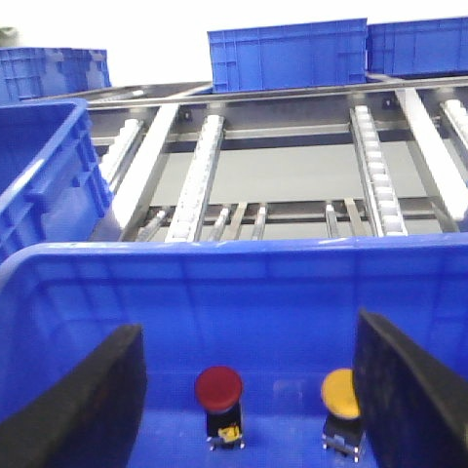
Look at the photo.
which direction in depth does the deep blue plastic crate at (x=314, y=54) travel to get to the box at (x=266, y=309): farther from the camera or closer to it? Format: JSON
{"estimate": "closer"}

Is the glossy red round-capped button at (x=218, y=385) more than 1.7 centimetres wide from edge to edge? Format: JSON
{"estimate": true}

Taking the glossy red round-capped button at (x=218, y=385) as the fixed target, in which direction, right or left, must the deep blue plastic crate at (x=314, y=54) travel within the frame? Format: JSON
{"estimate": "left"}

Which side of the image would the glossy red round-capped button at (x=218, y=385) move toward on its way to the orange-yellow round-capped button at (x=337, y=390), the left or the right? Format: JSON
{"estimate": "right"}

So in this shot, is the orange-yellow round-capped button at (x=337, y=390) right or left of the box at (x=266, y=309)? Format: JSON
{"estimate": "right"}

